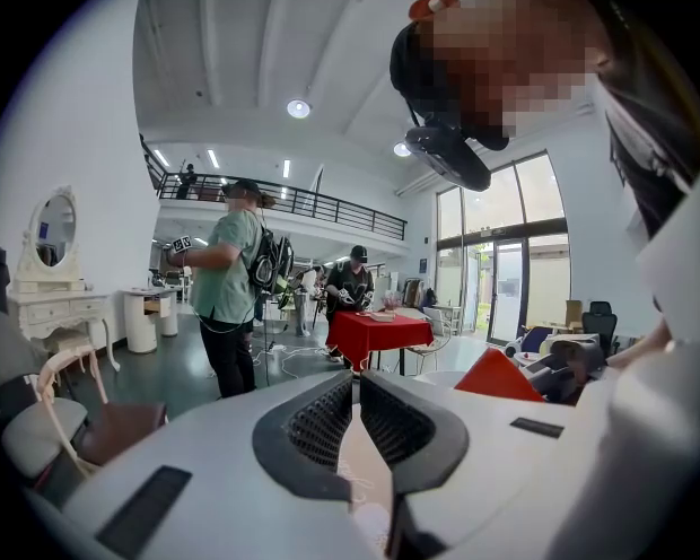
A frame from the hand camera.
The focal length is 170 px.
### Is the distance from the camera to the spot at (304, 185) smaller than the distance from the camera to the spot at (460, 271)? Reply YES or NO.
NO

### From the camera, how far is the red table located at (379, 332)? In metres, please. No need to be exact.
about 1.3 meters

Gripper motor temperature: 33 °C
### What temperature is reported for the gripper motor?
The reported gripper motor temperature is 33 °C.

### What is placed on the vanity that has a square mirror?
The mirror on the vanity is oval rather than square, and no object can be clearly made out on the tabletop.

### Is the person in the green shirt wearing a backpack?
Yes, a backpack is visible.

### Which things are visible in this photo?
The view includes several people, a covered table, chairs, a white vanity with an oval mirror, a balcony railing, glass doors and black gripper jaws.

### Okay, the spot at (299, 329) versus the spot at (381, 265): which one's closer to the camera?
the spot at (299, 329)

